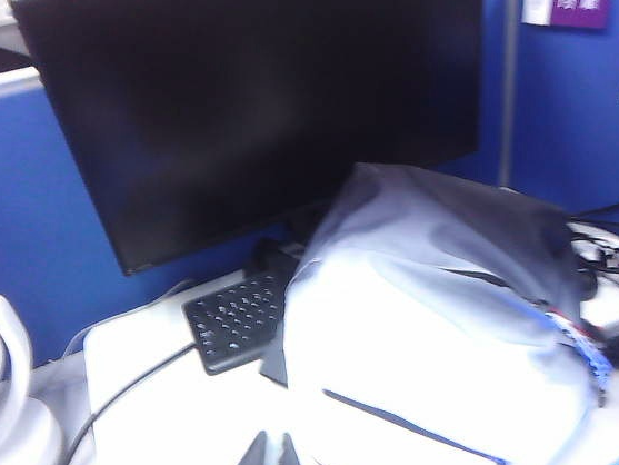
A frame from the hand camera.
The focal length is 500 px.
**Question:** Nearer to camera: point (x=521, y=53), or point (x=432, y=223)?
**Answer:** point (x=432, y=223)

**Question:** Find the distance between point (x=488, y=393) and point (x=492, y=293). Answer in inches. Leave out the unit.
**Answer:** 4.4

**Question:** I want to know how far point (x=488, y=393) is from the camera. Answer in inches. Leave out the unit.
**Answer:** 20.4

**Question:** nearer the camera? point (x=390, y=320) or point (x=17, y=333)
**Answer:** point (x=390, y=320)

**Question:** What is the direct line distance between point (x=432, y=223) and point (x=521, y=53)? Answer in inches. Leave out the unit.
**Answer:** 23.3

**Question:** How far into the scene is point (x=91, y=114), counting from the camera? Answer in inches. Leave out the unit.
**Answer:** 23.9

**Question:** Determine whether point (x=492, y=293) is located at a distance greater than 10 inches from the camera.
**Answer:** Yes.

**Question:** In three-dimensional space, how far apart are point (x=91, y=114) and point (x=17, y=333)? Answer in inches. Leave out the unit.
**Answer:** 11.5

